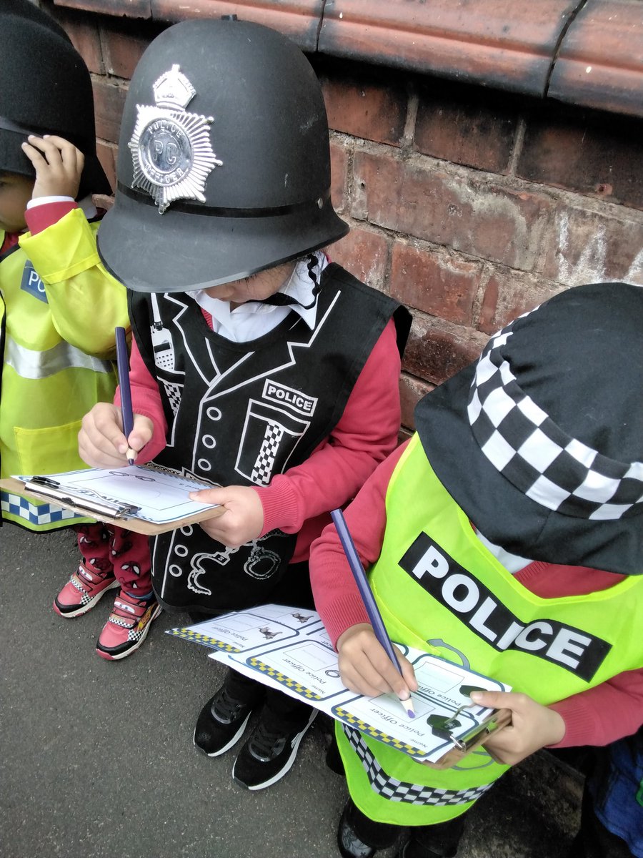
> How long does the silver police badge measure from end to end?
~4.9 inches
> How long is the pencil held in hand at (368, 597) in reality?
~7.2 inches
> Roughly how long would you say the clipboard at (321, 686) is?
~11.5 inches
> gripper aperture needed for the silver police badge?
~2.8 inches
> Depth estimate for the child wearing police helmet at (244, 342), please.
~34.8 inches
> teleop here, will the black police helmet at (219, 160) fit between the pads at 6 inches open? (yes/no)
No
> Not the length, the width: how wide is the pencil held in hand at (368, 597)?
~0.3 inches
